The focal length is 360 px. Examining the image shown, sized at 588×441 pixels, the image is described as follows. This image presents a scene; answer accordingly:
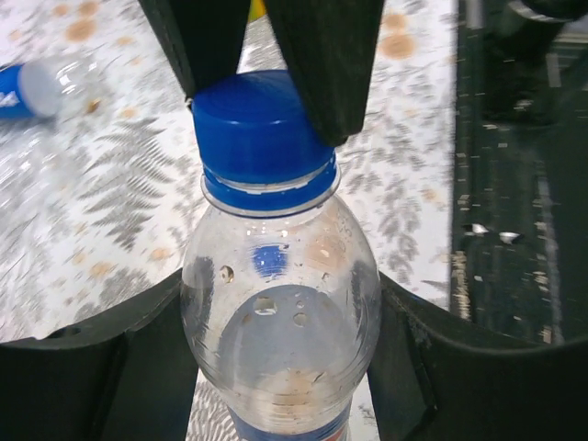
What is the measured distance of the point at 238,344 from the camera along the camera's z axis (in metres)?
0.091

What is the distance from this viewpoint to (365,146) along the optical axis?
0.373 m

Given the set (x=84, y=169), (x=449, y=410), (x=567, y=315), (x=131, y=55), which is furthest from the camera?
(x=131, y=55)

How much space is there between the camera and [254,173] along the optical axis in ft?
0.228

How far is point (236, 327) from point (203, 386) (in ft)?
0.797

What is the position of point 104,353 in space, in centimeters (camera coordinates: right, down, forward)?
(-3.2, 2.3, 6.4)

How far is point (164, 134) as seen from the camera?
0.395 m

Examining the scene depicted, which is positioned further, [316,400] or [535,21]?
[535,21]

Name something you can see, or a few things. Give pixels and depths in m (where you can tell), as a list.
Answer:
- clear bottle [276, 321]
- blue cap [260, 124]: 0.065 m

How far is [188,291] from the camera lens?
101mm

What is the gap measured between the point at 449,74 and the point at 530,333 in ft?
0.913

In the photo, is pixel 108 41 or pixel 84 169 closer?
pixel 84 169

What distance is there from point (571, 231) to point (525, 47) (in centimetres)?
20.0

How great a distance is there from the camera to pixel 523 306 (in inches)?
12.15

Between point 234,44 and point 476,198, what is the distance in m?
0.335

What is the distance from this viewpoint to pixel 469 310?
1.035ft

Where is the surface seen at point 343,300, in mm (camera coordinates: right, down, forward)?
(15, 20, 93)

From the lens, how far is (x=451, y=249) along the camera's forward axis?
331mm
